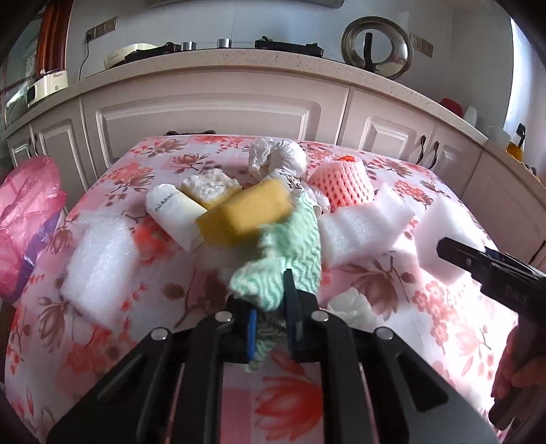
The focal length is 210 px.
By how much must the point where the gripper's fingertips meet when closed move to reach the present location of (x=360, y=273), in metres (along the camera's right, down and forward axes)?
(0.087, 0.013, 0.061)

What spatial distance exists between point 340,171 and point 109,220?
9.29 inches

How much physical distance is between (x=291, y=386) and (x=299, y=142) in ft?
1.45

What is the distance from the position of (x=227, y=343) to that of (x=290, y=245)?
68 mm

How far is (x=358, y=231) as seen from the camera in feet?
0.61

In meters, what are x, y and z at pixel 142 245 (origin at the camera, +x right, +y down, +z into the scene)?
(-0.134, 0.021, 0.186)

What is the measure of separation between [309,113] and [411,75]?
0.90 meters

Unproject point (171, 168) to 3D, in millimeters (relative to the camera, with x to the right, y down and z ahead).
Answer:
(-165, -92, 307)

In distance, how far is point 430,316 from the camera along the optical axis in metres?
0.15

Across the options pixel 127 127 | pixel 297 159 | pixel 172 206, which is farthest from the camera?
pixel 127 127

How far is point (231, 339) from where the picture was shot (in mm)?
71

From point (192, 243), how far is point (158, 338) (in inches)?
5.03

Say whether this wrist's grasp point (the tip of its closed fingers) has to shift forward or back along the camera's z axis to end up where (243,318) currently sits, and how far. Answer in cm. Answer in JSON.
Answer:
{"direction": "back", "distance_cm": 5.0}

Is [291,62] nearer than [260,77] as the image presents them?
Yes

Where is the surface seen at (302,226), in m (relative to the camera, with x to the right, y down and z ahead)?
(0.019, 0.001, 0.130)

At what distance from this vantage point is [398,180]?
1.231 ft

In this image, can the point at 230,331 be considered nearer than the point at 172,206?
Yes

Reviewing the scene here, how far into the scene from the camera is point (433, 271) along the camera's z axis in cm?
15.5

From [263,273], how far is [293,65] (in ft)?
1.39

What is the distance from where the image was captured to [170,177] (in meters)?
0.29

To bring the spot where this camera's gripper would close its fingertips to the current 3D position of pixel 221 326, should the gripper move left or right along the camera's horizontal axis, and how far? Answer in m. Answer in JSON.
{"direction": "left", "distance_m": 0.019}

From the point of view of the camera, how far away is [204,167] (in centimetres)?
31.4

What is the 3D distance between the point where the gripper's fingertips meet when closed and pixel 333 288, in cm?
7.5

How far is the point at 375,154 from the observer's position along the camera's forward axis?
0.47 m

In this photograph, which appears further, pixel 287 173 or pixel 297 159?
pixel 297 159

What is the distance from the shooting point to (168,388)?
4.9 centimetres

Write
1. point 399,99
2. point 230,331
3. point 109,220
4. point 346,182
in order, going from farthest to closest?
point 399,99 > point 346,182 > point 109,220 > point 230,331
